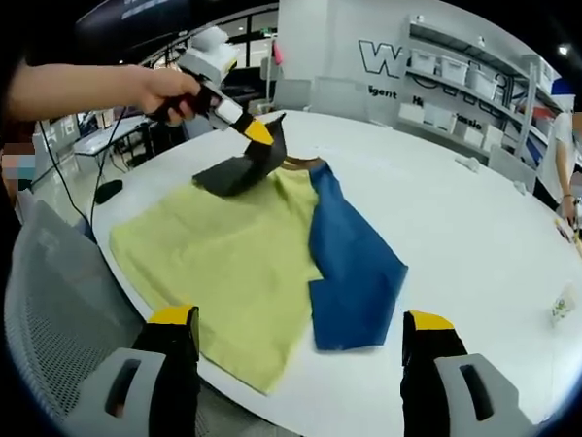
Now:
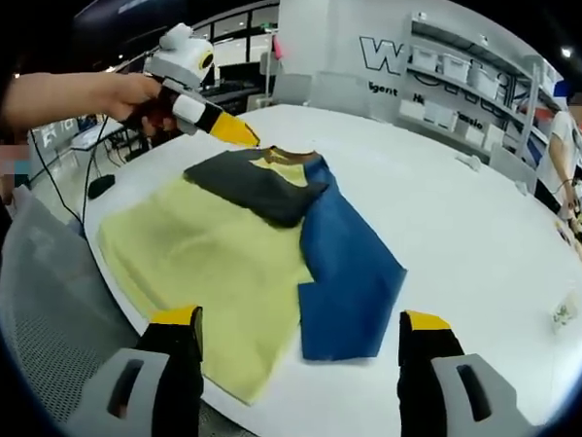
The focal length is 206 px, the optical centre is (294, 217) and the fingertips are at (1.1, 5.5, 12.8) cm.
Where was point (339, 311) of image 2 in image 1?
[347, 305]
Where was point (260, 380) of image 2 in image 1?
[276, 370]
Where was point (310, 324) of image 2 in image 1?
[321, 317]
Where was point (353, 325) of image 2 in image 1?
[360, 317]
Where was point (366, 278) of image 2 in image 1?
[371, 276]
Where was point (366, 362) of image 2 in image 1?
[374, 350]
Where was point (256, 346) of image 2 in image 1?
[270, 339]
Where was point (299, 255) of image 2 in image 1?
[308, 254]
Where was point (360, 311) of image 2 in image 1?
[367, 305]
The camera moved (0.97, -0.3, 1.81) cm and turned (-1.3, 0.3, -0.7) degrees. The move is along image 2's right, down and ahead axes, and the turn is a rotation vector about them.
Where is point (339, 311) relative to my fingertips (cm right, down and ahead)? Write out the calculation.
Match in image 1: (347, 305)
Lens distortion: small
Corrected for the turn = (347, 305) rotated by (1.3, -0.3, 0.7) degrees = (344, 300)
Parallax in y = 300 − 311 = -11 px
Pixels from centre = 300 − 217 = 83 px
Depth = (focal length × move down − pixels from centre × move ahead) ÷ parallax = (206 × (-0.3) − 83 × 1.81) ÷ (-11) = (-61.8 − 150.23) ÷ (-11) = -212.03 ÷ (-11) = 19.3 cm
Right of the camera ≈ 4.6 cm
Down from the camera ≈ 9.7 cm
Offset = (right, down, depth) − fingertips = (4.6, 9.7, 19.3) − (1.1, 5.5, 12.8) = (3.5, 4.2, 6.5) cm
Between the fingers? no
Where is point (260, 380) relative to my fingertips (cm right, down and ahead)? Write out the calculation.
Match in image 1: (276, 370)
Lens distortion: too large to triangulate
Estimated depth ≈ 13.6 cm
Right of the camera ≈ -3.0 cm
Down from the camera ≈ 14.2 cm
Offset = (right, down, depth) − fingertips = (-3.0, 14.2, 13.6) − (1.1, 5.5, 12.8) = (-4.1, 8.7, 0.8) cm
Between the fingers? no
